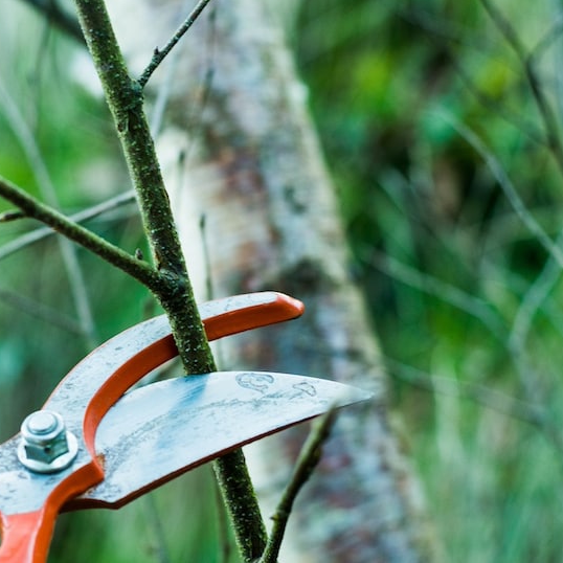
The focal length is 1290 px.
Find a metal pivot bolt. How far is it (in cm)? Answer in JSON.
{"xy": [46, 443], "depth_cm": 26.4}
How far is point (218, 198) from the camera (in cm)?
38.4
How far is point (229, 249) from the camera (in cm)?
38.0
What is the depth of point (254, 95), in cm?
38.9
